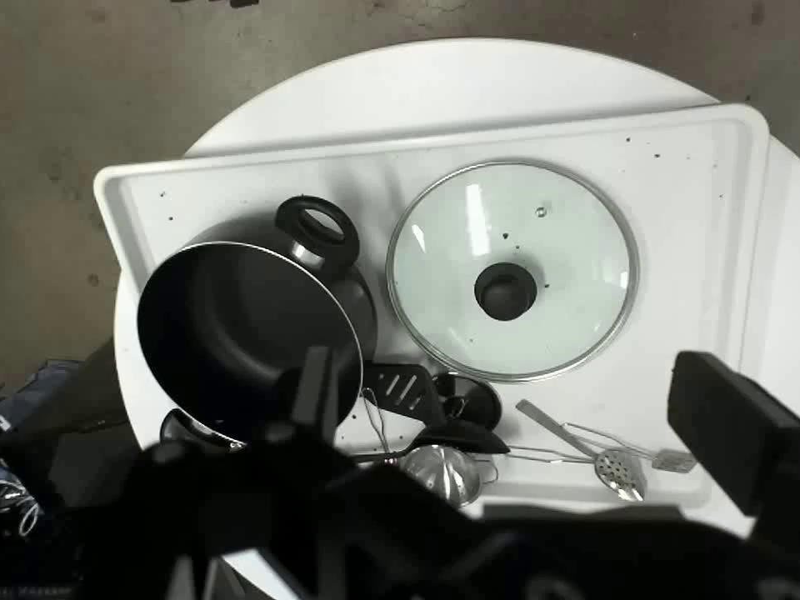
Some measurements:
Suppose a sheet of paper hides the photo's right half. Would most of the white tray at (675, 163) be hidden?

yes

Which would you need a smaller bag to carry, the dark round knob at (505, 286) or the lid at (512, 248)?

the dark round knob

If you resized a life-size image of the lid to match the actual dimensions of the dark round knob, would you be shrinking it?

yes

